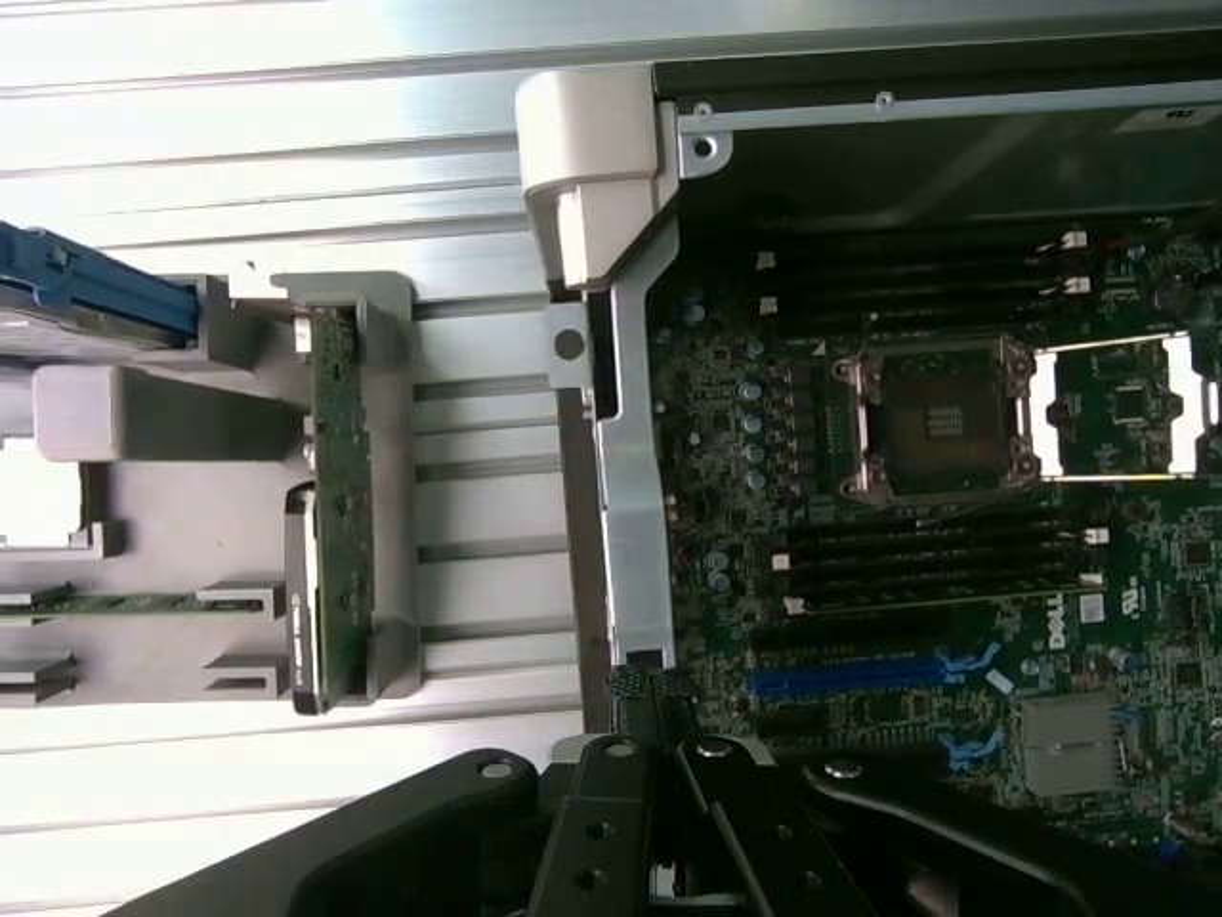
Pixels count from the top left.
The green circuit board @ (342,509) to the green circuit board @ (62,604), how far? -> 0.157 metres
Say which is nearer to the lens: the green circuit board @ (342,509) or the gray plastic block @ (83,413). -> the gray plastic block
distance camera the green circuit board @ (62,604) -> 0.346 metres
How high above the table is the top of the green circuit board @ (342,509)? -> 0.080 metres
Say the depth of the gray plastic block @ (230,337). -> 0.339 metres
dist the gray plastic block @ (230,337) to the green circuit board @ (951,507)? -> 0.343 metres
